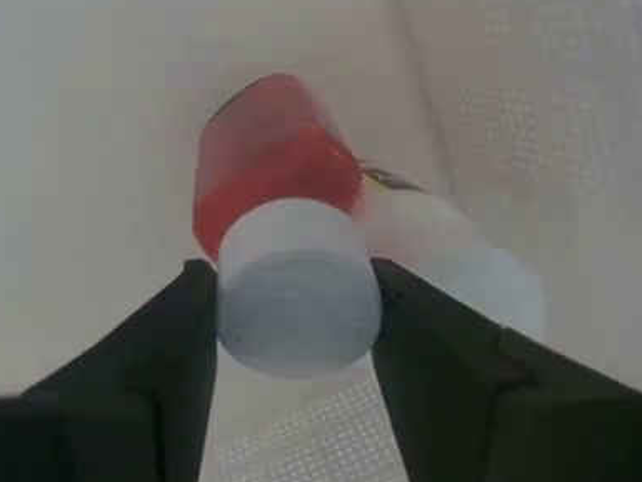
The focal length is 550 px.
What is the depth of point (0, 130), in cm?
18.5
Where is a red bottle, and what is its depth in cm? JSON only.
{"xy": [275, 157], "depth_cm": 12.6}
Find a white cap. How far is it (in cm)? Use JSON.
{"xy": [299, 286], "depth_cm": 9.0}
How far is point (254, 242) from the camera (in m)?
0.094
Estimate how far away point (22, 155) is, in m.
0.188
